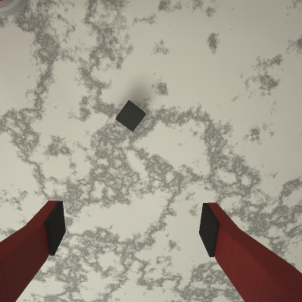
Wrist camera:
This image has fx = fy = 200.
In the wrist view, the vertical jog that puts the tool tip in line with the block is 2.7 cm up.
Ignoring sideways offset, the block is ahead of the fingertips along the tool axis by 21.7 cm.
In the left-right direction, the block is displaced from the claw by 0.5 cm to the left.
